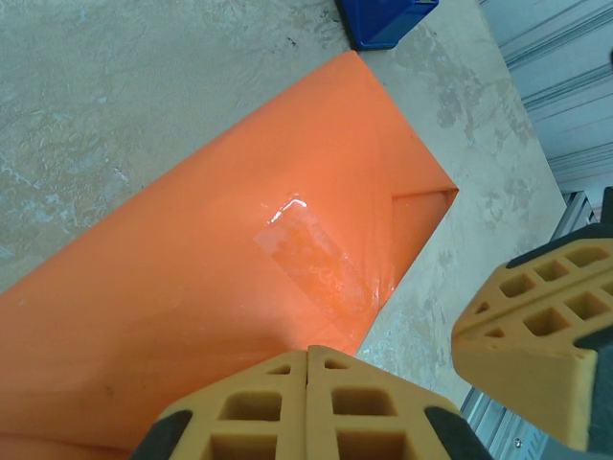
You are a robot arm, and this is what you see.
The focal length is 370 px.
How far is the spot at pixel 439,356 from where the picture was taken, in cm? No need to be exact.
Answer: 36 centimetres
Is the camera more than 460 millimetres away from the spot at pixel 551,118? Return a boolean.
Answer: true
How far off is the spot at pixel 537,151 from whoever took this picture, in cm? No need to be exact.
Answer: 55 centimetres
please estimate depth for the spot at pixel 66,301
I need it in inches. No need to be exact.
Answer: 3 inches
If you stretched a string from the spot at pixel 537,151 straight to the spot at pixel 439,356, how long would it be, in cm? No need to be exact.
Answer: 38 centimetres
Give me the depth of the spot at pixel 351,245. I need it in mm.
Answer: 105 millimetres
